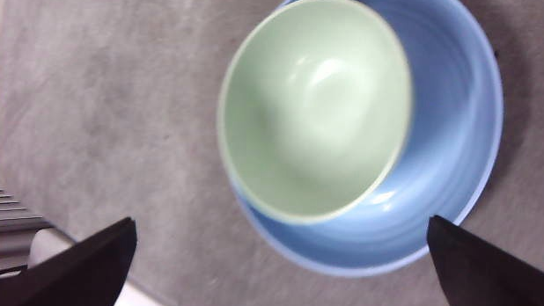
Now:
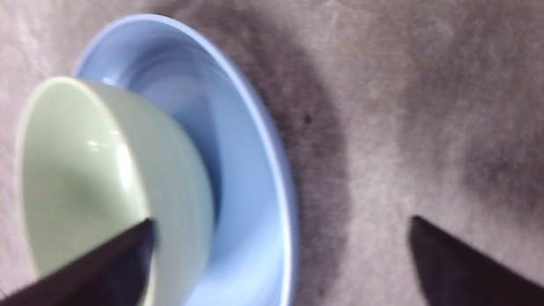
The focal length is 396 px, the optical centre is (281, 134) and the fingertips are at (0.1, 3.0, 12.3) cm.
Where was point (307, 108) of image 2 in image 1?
[496, 45]
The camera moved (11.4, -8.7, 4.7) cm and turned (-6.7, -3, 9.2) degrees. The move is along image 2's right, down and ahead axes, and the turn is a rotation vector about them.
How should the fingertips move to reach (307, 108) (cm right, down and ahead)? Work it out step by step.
Same point in image 1: (496, 45)
Lens distortion: small
With the camera's turn undone = (496, 45) rotated by (6.7, 3, -9.2) degrees = (511, -47)
Shift in x = 511 - 307 = 204 px
Pixels from centre = 511 - 281 = 230 px
Depth = (focal length * move right - pixels from centre * move ahead) / shift = (396 * 11.4 - 230 * 4.7) / 204 = (4514.4 - 1081) / 204 = 3433.4 / 204 = 16.8 cm
Right of the camera = (x - centre x) * depth / focal length = (307 - 281) * 16.8 / 396 = 1.1 cm
Down from the camera = (y - centre y) * depth / focal length = (108 - 134) * 16.8 / 396 = -1.1 cm
From the fingertips = (right, down, depth) - fingertips = (1.1, -1.1, 16.8) - (0.1, 3.0, 12.3) = (1.0, -4.1, 4.5) cm
Is that point where the fingertips would close? no
